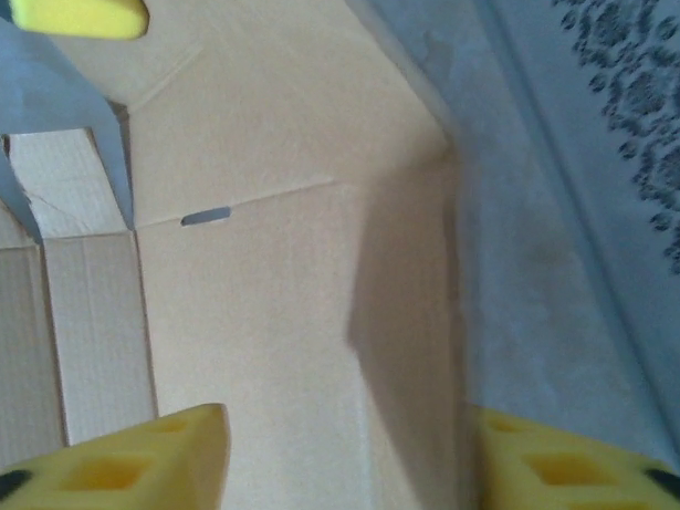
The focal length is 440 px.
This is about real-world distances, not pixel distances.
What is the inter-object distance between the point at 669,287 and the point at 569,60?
199 millimetres

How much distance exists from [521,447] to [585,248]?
13.37 inches

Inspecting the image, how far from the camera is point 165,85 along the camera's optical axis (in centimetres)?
16.3

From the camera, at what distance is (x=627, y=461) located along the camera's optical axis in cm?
6.7

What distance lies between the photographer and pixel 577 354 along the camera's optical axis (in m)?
0.32

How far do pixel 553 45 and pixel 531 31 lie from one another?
0.094 ft

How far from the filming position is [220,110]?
0.455ft

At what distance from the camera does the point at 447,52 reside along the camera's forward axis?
0.37 metres

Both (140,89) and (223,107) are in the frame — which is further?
(140,89)

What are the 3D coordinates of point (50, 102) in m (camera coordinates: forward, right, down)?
(0.275, -0.185, -0.098)

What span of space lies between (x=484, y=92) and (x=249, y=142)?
11.83 inches

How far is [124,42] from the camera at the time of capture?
159mm

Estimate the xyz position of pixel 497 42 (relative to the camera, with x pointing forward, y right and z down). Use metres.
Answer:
(0.394, 0.142, -0.191)

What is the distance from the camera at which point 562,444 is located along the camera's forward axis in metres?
0.07

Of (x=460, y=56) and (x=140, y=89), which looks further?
(x=460, y=56)

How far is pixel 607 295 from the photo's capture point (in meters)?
0.36

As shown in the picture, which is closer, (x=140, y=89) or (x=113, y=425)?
(x=140, y=89)
